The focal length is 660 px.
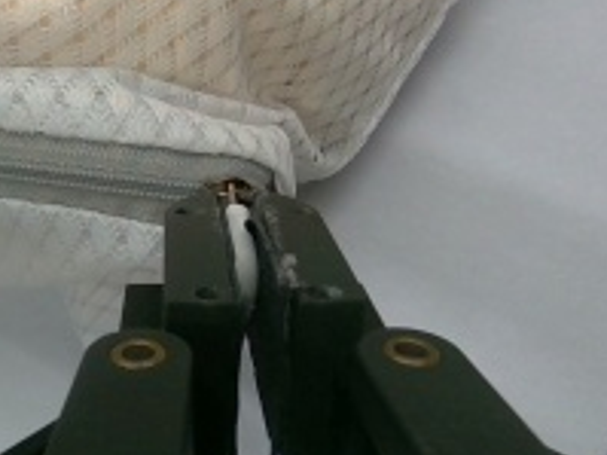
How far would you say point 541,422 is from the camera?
0.536 ft

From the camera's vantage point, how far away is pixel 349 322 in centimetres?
8.1

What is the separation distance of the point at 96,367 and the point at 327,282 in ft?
0.10

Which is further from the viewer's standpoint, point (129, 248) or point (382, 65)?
point (382, 65)

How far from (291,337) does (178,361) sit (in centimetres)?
1.6

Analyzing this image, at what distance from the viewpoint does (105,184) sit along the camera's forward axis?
0.14m

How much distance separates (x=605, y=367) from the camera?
166 millimetres

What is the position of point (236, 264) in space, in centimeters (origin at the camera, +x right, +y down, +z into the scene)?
(-1.0, 0.5, 9.2)

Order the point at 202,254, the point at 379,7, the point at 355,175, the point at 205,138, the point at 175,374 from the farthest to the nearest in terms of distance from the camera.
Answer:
1. the point at 355,175
2. the point at 379,7
3. the point at 205,138
4. the point at 202,254
5. the point at 175,374

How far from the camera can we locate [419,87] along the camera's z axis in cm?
20.0

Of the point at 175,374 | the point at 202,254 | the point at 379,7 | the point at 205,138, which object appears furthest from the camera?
the point at 379,7

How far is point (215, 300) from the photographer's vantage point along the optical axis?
3.13 inches

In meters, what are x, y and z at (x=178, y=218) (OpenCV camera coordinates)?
(-0.020, -0.001, 0.105)

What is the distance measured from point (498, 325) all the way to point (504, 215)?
2.9cm

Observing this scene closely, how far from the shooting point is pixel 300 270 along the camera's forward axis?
0.09 metres

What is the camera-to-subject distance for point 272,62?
15.8 centimetres

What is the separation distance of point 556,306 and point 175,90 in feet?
0.35

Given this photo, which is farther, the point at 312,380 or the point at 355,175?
the point at 355,175

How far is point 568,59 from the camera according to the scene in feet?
0.64

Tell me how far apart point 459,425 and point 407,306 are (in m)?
0.11

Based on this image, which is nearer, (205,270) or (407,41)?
(205,270)

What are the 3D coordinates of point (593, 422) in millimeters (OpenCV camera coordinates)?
(64, 44, 162)

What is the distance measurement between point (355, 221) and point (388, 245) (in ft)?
0.04
